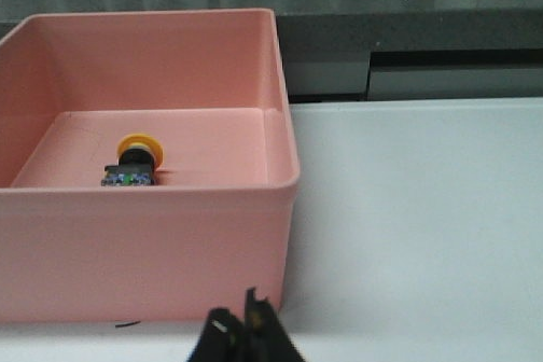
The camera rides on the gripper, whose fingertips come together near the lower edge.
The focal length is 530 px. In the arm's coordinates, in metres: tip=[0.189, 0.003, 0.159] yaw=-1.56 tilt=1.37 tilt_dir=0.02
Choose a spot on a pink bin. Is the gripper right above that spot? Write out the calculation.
Pink bin: pixel (97, 241)
Going straight down, the gripper lands: below the image
Error right in the image ≈ -0.080 m
Error up in the image ≈ 0.146 m
Image right, in the arm's axes = (cos(yaw), sin(yaw)) = (cos(-1.56), sin(-1.56)) = (0.011, -1.000)
Image up, in the arm's axes = (-sin(yaw), cos(yaw)) = (1.000, 0.011)
Move = error right × image right + error up × image up = -0.080 × (0.011, -1.000) + 0.146 × (1.000, 0.011) = (0.145, 0.082) m
Goal = tip + move = (0.189, 0.003) + (0.145, 0.082) = (0.334, 0.085) m
Length of the move = √(0.145² + 0.082²) = 0.167 m
Lined up (within 0.02 m)? 0.167 ≥ 0.02, so no
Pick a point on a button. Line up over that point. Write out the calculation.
Button: pixel (134, 163)
Going straight down, the gripper lands: below the image
Error right in the image ≈ -0.089 m
Error up in the image ≈ 0.293 m
Image right, in the arm's axes = (cos(yaw), sin(yaw)) = (cos(-1.56), sin(-1.56)) = (0.011, -1.000)
Image up, in the arm's axes = (-sin(yaw), cos(yaw)) = (1.000, 0.011)
Move = error right × image right + error up × image up = -0.089 × (0.011, -1.000) + 0.293 × (1.000, 0.011) = (0.292, 0.092) m
Goal = tip + move = (0.189, 0.003) + (0.292, 0.092) = (0.481, 0.095) m
Length of the move = √(0.292² + 0.092²) = 0.306 m
Lined up before the move (within 0.02 m)? 0.306 ≥ 0.02, so no
